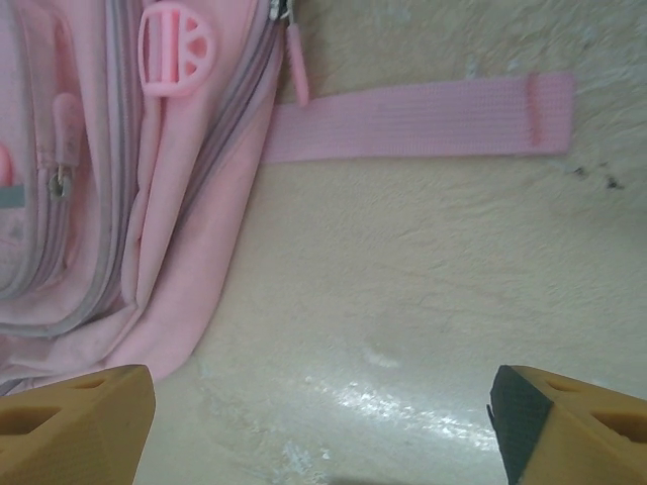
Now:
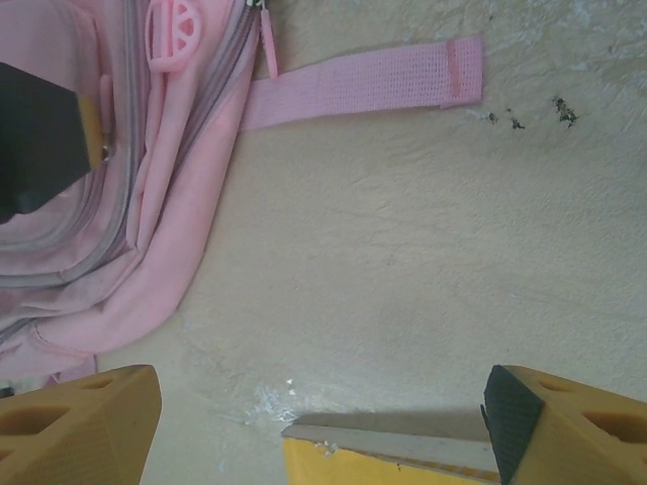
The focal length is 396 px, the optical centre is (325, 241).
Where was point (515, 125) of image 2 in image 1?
[611, 184]
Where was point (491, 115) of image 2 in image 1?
[580, 169]
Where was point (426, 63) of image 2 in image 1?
[496, 98]
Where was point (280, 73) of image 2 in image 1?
[310, 100]
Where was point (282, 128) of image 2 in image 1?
[312, 164]
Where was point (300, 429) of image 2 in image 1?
out of view
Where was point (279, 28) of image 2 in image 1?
[307, 43]
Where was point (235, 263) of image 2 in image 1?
[257, 311]
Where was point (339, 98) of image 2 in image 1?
[383, 133]
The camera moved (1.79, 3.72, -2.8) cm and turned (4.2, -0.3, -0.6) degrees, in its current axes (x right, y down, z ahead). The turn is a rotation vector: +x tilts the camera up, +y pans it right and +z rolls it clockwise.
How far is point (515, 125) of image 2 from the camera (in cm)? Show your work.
Same point in image 1: (611, 184)
Lens distortion: small
With the camera's turn undone = (611, 184) rotated by (-4.2, 0.3, 0.6) degrees = (612, 216)
Shift in x = 612 - 515 = 97 px
Pixels from centre = 612 - 325 = 287 px
Depth = (focal length * move right - pixels from centre * move ahead) / shift = (396 * 1.79 - 287 * (-2.8)) / 97 = (708.84 - (-803.6)) / 97 = 1512.44 / 97 = 15.6 cm
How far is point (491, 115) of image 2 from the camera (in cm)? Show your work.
Same point in image 1: (580, 169)
Lens distortion: small
With the camera's turn undone = (580, 169) rotated by (-4.2, 0.3, 0.6) degrees = (581, 201)
Shift in x = 581 - 491 = 90 px
Pixels from centre = 581 - 325 = 256 px
Depth = (focal length * move right - pixels from centre * move ahead) / shift = (396 * 1.79 - 256 * (-2.8)) / 90 = (708.84 - (-716.8)) / 90 = 1425.64 / 90 = 15.8 cm
